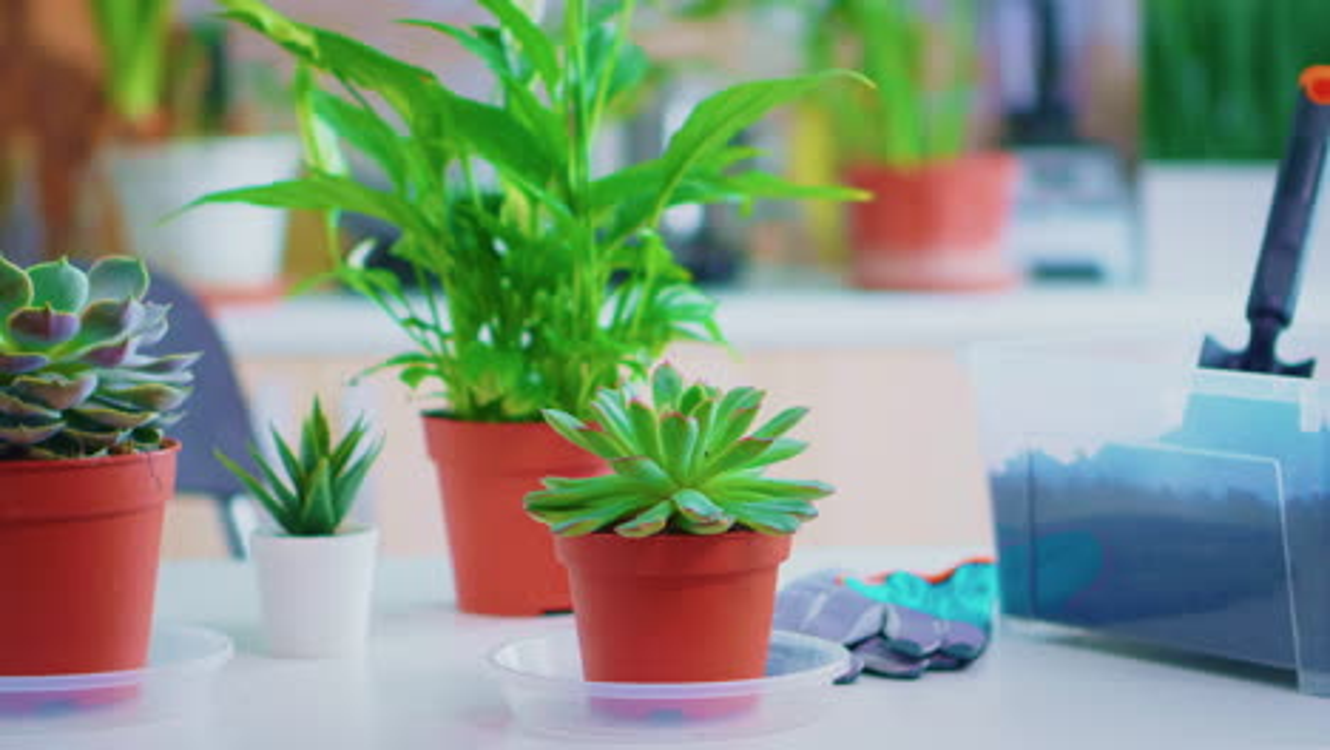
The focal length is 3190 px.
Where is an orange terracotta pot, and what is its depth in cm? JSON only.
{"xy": [674, 606], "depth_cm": 154.3}
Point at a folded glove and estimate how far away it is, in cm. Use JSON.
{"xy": [896, 617], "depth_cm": 170.9}
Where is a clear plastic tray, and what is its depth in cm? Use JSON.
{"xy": [666, 705], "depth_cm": 153.0}
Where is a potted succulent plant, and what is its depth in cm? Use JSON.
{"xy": [674, 529], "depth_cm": 154.1}
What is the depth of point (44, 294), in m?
1.573
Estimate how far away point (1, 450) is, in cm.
157.2
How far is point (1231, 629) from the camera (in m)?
1.689
